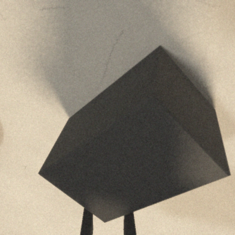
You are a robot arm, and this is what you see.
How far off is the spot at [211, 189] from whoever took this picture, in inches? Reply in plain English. From the lens, the spot at [211, 189] is about 7.2 inches away.
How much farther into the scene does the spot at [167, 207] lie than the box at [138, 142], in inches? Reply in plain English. The distance from the camera to the spot at [167, 207] exceeds that to the box at [138, 142] by 4.1 inches.
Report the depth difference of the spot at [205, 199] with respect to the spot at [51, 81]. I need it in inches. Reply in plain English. With the spot at [51, 81] set to zero depth, the spot at [205, 199] sits at 1.5 inches.
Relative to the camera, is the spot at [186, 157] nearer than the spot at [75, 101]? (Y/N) Y
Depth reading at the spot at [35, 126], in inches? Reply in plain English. The range from the camera to the spot at [35, 126] is 7.0 inches.
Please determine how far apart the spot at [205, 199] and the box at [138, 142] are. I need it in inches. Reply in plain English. Between the spot at [205, 199] and the box at [138, 142], the distance is 4.7 inches.
